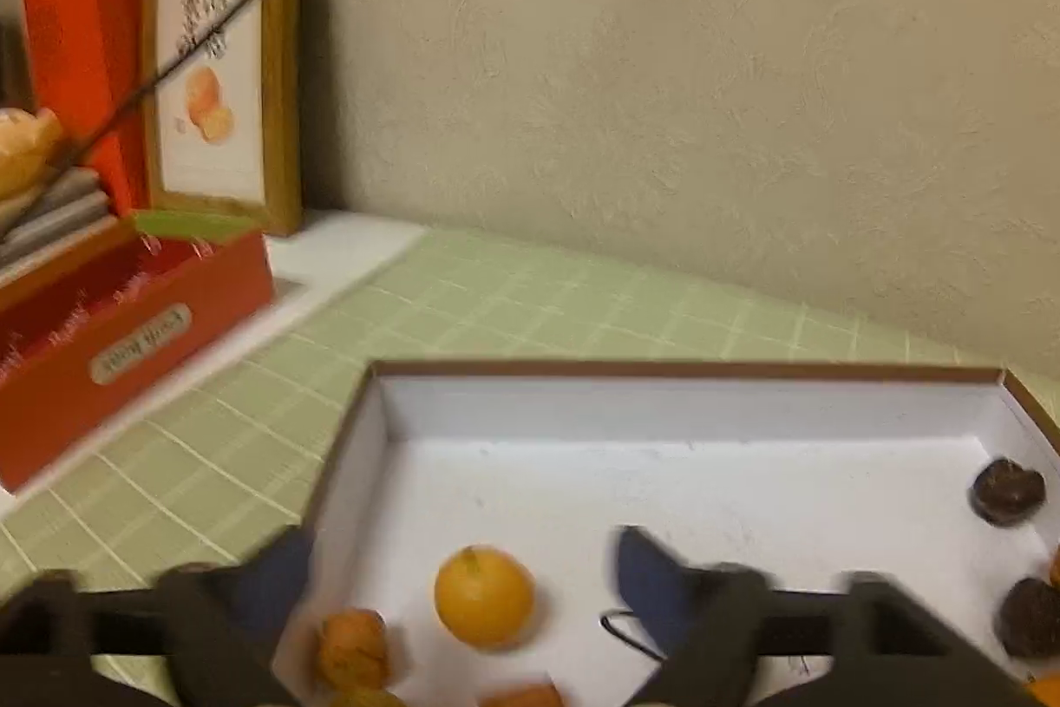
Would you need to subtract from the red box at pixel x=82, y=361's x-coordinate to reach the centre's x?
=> no
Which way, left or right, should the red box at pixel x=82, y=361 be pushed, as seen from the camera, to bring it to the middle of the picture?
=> right
